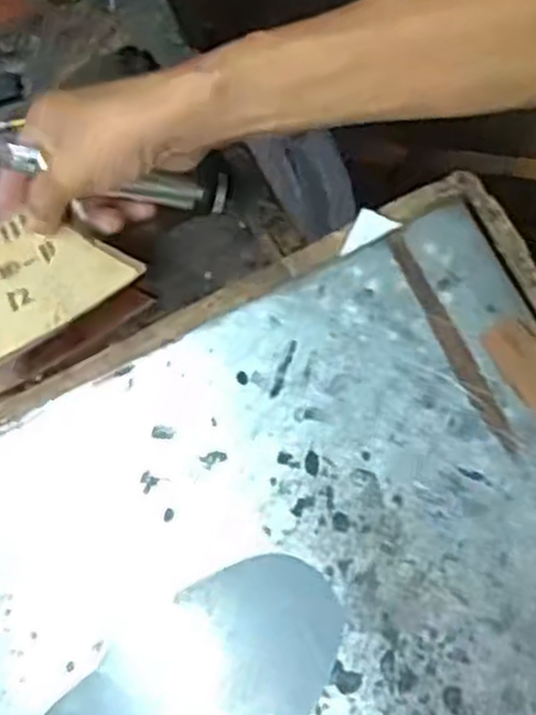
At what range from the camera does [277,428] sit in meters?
0.488

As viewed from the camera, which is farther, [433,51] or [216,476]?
[216,476]

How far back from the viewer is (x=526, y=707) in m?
0.437

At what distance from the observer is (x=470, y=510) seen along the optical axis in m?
0.462

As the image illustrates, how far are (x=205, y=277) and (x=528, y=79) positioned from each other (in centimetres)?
25.3

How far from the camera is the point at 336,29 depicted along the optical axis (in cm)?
38.3

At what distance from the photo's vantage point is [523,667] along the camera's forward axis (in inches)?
17.39

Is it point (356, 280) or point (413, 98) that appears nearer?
point (413, 98)

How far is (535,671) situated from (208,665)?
162 mm

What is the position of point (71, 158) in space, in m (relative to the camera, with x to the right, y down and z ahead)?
(-0.102, -0.104, 0.434)

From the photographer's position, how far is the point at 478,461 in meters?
0.466

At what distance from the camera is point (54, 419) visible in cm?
51.2

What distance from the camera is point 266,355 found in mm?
498

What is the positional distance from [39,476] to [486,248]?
0.944 ft

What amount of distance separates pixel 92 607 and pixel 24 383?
0.142 meters

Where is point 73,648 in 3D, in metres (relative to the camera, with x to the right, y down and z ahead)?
(-0.100, 0.146, 0.479)

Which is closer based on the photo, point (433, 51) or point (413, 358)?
point (433, 51)

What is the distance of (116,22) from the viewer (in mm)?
626

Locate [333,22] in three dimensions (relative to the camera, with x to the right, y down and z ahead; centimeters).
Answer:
(3.1, -15.9, 38.3)

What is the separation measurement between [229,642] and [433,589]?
0.108 metres

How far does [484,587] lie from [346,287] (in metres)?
0.174
